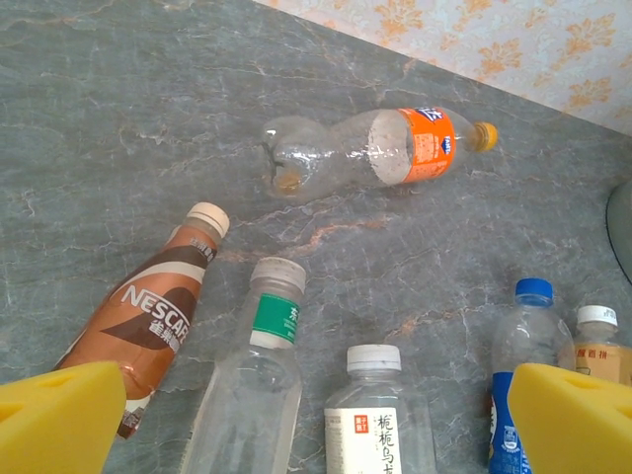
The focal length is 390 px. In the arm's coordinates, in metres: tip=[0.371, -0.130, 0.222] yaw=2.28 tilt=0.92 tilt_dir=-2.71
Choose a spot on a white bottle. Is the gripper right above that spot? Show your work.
White bottle: pixel (378, 432)
Where the gripper would land: (229, 399)
Offset right in the picture ≈ 0.100 m
Offset up in the picture ≈ -0.019 m
Picture right, in the arm's axes = (cos(yaw), sin(yaw)) = (cos(2.28), sin(2.28)) = (-0.651, 0.759)
Picture up, in the arm's axes = (-sin(yaw), cos(yaw)) = (-0.759, -0.651)
Move = offset right × picture right + offset up × picture up = 0.100 × (-0.651, 0.759) + (-0.019) × (-0.759, -0.651) = (-0.051, 0.088) m
Goal = tip + move = (0.371, -0.130) + (-0.051, 0.088) = (0.320, -0.042) m
Distance to move = √((-0.051)² + 0.088²) = 0.102 m
Lined up (within 0.02 m)? 0.102 ≥ 0.02, so no
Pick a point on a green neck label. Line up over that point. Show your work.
Green neck label: pixel (277, 313)
Where the gripper would land: (229, 399)
Offset right in the picture ≈ 0.030 m
Offset up in the picture ≈ 0.055 m
Picture right, in the arm's axes = (cos(yaw), sin(yaw)) = (cos(2.28), sin(2.28)) = (-0.651, 0.759)
Picture up, in the arm's axes = (-sin(yaw), cos(yaw)) = (-0.759, -0.651)
Move = offset right × picture right + offset up × picture up = 0.030 × (-0.651, 0.759) + 0.055 × (-0.759, -0.651) = (-0.061, -0.013) m
Goal = tip + move = (0.371, -0.130) + (-0.061, -0.013) = (0.310, -0.143) m
Distance to move = √((-0.061)² + (-0.013)²) = 0.062 m
Already lined up (within 0.02 m)? 0.062 ≥ 0.02, so no
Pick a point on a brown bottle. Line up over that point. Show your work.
Brown bottle: pixel (139, 326)
Where the gripper would land: (229, 399)
Offset right in the picture ≈ -0.055 m
Offset up in the picture ≈ 0.039 m
Picture right, in the arm's axes = (cos(yaw), sin(yaw)) = (cos(2.28), sin(2.28)) = (-0.651, 0.759)
Picture up, in the arm's axes = (-sin(yaw), cos(yaw)) = (-0.759, -0.651)
Move = offset right × picture right + offset up × picture up = -0.055 × (-0.651, 0.759) + 0.039 × (-0.759, -0.651) = (0.006, -0.067) m
Goal = tip + move = (0.371, -0.130) + (0.006, -0.067) = (0.377, -0.197) m
Distance to move = √(0.006² + (-0.067)²) = 0.067 m
Already lined up (within 0.02 m)? 0.067 ≥ 0.02, so no
